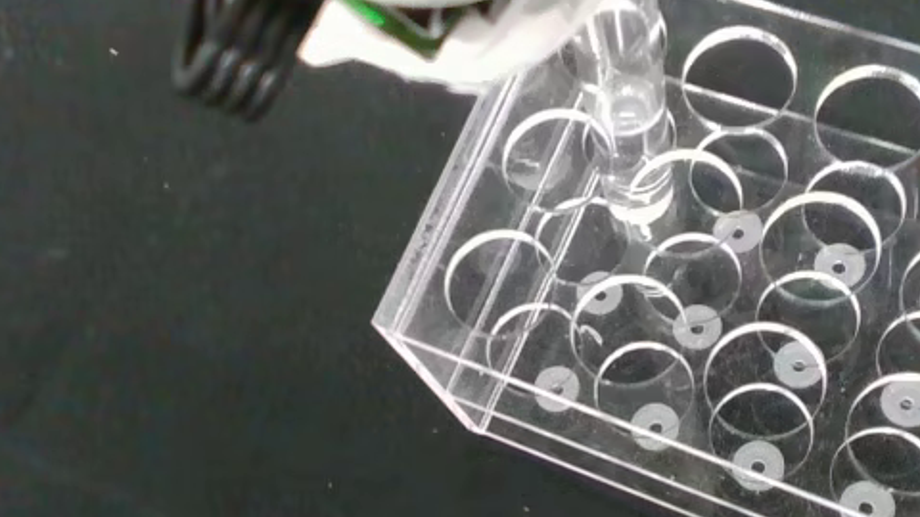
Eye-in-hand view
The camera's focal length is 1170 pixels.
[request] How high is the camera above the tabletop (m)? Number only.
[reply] 0.254
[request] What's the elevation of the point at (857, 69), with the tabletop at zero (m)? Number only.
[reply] 0.069
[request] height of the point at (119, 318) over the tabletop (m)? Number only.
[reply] 0.000
